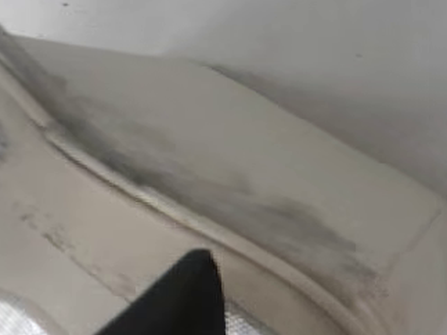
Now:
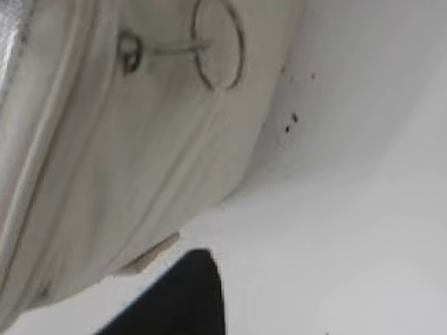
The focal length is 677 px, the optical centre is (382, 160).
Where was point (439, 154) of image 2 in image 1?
out of view
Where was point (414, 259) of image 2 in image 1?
out of view
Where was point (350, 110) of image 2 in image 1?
out of view
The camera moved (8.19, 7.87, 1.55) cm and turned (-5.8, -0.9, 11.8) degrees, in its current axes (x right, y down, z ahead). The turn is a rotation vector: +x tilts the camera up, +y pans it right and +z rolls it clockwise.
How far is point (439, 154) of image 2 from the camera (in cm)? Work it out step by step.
Match in image 1: out of view, so can't triangulate
Depth ≈ 26.4 cm
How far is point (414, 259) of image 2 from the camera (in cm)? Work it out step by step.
Match in image 1: out of view, so can't triangulate
Depth ≈ 27.7 cm
